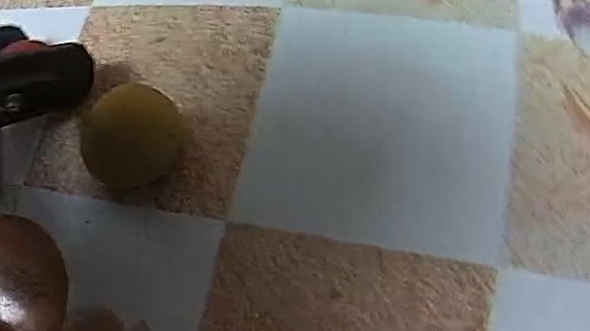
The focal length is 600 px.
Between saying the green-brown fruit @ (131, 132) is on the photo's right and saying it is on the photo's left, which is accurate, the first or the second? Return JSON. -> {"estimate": "the second"}
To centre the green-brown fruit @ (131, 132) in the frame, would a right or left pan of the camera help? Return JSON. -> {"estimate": "left"}
